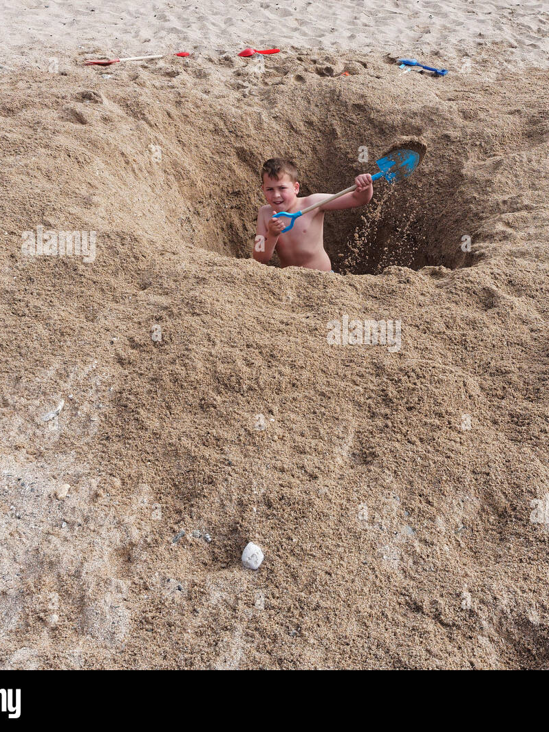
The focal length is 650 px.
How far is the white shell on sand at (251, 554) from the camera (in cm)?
188.3
